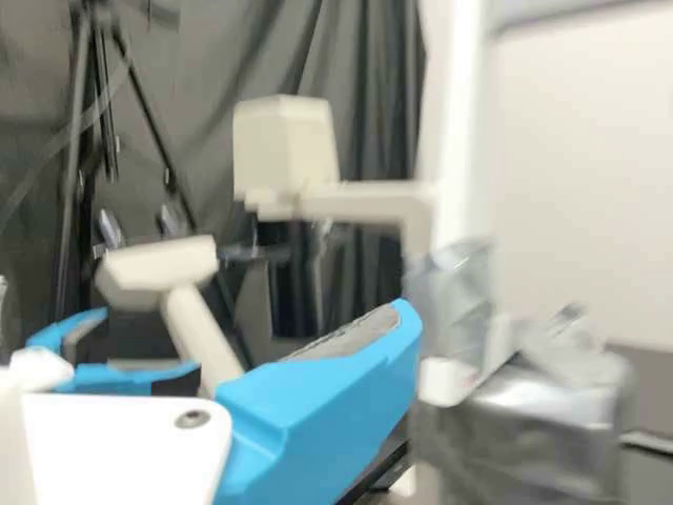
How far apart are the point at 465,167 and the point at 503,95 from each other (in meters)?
0.841

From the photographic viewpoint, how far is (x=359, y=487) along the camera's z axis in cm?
33.4

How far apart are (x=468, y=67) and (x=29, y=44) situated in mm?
705

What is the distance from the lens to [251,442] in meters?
0.070

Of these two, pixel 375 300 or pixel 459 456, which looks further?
pixel 375 300

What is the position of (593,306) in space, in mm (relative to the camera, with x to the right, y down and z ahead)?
(512, 111, 938)

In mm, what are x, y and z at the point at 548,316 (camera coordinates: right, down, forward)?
(447, 138, 995)

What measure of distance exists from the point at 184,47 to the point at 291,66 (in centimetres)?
27.4

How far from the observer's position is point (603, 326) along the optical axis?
3.060 ft

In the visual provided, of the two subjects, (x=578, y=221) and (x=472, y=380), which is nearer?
(x=472, y=380)

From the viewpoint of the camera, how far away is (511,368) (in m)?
0.303

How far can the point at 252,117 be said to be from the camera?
0.371m

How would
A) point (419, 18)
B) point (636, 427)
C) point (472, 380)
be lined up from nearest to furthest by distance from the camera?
point (472, 380), point (636, 427), point (419, 18)

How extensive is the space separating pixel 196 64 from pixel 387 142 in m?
0.527

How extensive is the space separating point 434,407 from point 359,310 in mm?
942

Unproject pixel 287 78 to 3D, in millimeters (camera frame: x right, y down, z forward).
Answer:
(-125, -409, 1081)

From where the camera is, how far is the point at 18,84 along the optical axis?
686 mm

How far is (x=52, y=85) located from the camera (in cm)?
71.7

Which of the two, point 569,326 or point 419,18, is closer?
point 569,326

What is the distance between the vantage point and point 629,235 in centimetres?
89.2

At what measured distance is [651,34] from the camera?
84.4 centimetres

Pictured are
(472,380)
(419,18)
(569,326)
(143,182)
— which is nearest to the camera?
(472,380)

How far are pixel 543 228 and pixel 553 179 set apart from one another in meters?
0.105
